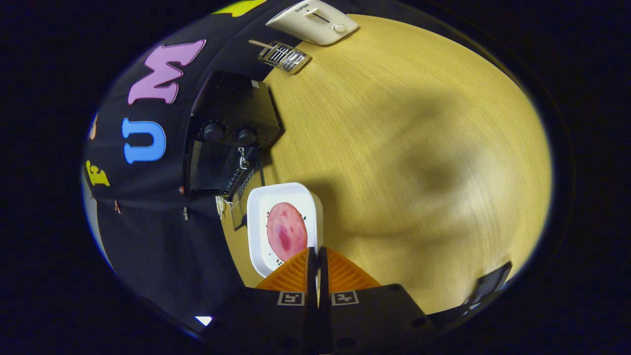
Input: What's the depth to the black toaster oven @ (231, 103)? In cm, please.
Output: 24.1 cm.
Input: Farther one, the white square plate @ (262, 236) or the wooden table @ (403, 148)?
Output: The white square plate.
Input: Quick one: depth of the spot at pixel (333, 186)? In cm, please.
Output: 23.5 cm.
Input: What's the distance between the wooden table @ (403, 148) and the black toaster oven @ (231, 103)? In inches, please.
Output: 12.1 in.
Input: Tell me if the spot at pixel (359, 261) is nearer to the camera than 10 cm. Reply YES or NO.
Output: NO.
